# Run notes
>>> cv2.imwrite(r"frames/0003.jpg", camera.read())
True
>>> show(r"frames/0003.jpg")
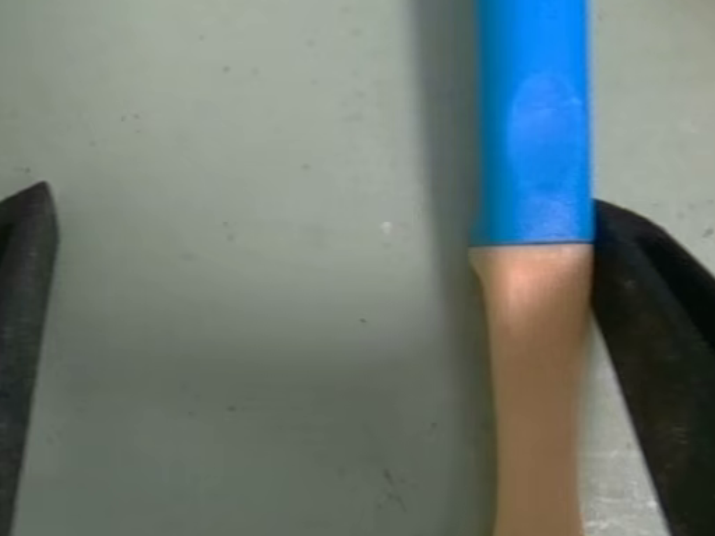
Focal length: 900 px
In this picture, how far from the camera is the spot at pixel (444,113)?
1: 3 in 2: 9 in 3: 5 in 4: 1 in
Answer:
3: 5 in
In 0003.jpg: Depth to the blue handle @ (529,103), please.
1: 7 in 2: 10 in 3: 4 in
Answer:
3: 4 in
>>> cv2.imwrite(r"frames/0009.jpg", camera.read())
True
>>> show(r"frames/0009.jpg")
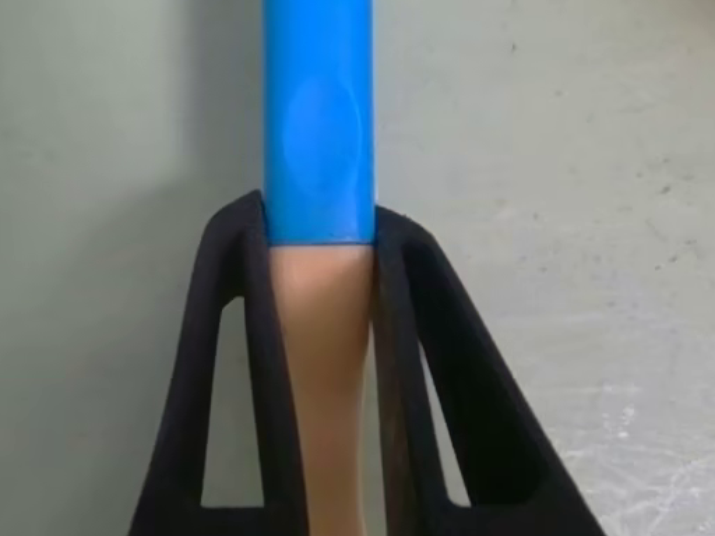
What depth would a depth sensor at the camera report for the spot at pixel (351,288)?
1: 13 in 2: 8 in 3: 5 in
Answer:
3: 5 in
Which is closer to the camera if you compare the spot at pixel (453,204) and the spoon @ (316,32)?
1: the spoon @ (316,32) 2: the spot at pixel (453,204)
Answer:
1: the spoon @ (316,32)
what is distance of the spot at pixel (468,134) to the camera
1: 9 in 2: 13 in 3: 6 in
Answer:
3: 6 in
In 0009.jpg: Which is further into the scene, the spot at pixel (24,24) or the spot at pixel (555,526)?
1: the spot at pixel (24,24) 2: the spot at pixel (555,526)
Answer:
1: the spot at pixel (24,24)
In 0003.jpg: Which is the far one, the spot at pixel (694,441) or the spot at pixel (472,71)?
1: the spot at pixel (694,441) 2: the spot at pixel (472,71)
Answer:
2: the spot at pixel (472,71)
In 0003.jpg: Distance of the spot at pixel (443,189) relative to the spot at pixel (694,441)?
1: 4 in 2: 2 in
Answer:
2: 2 in
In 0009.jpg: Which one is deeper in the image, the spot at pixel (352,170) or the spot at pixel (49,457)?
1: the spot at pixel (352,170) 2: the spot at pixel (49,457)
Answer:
2: the spot at pixel (49,457)
